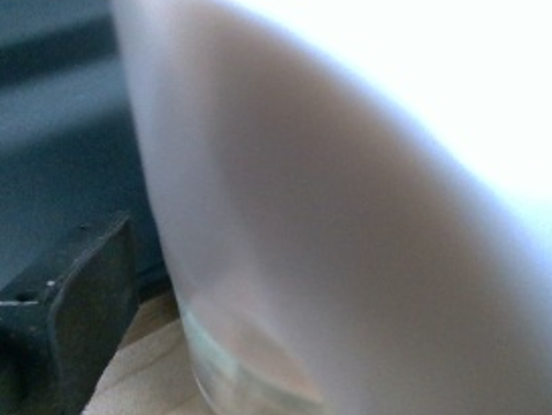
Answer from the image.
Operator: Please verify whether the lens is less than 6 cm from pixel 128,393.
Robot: no
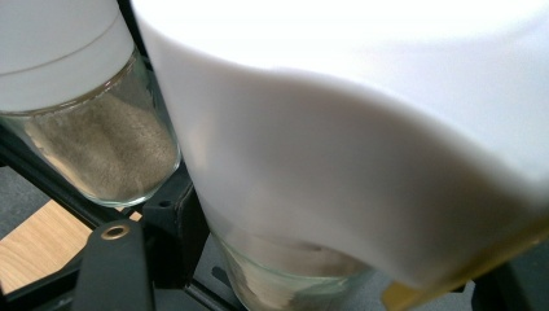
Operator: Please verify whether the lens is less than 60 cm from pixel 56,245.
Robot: yes
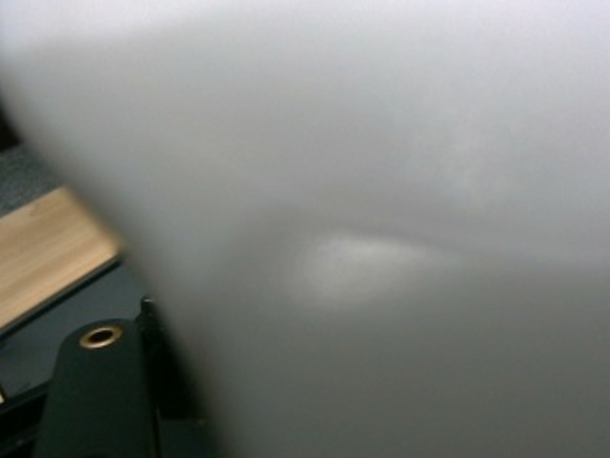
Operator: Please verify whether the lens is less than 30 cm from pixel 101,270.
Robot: no
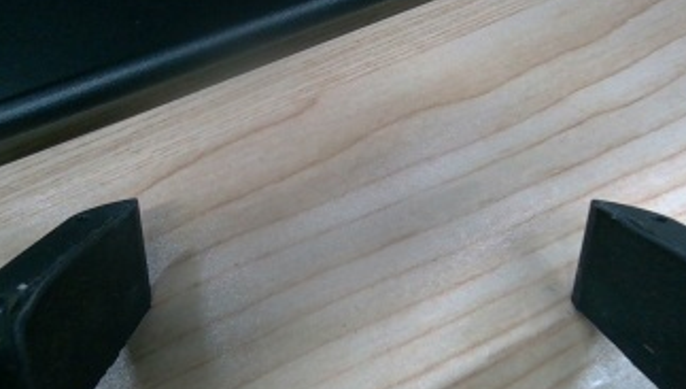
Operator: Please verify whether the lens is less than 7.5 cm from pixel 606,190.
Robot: no
